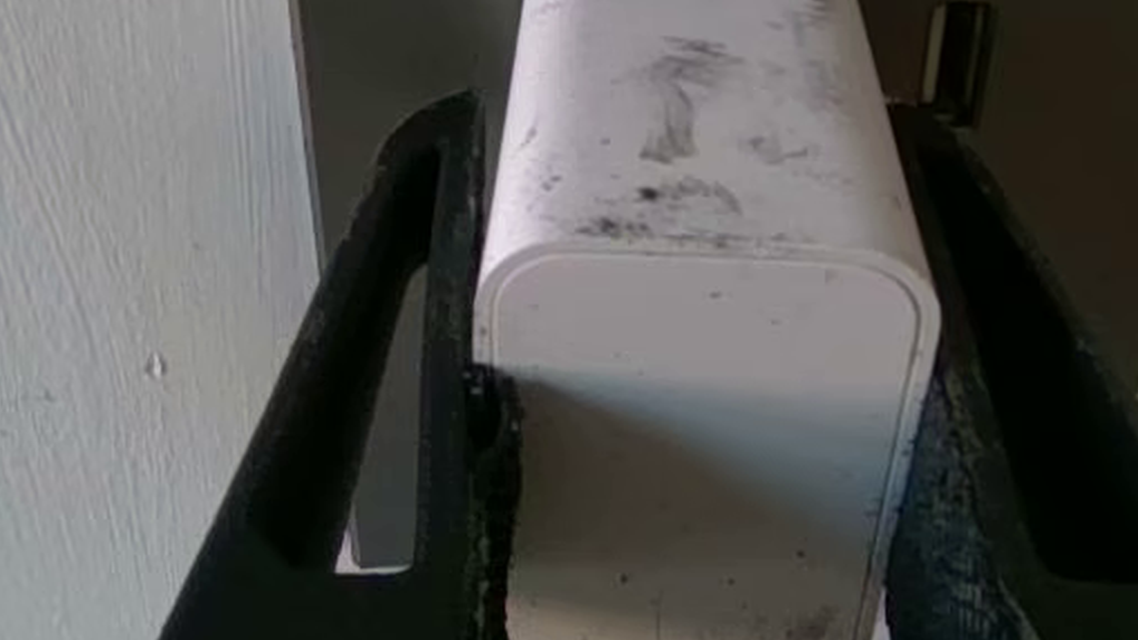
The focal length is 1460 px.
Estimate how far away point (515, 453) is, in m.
0.10
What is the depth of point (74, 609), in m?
0.18
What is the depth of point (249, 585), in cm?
7.8
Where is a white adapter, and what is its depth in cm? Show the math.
Pixel: (703, 265)
Opposite edges: (480, 359), (929, 370)
Size in the image = sqrt((929 - 480)^2 + (370 - 359)^2) = 449 px
Physical size: about 2.9 cm
Depth = focal length * physical size / size in the image = 1460 * 2.9 / 449 = 9.4 cm
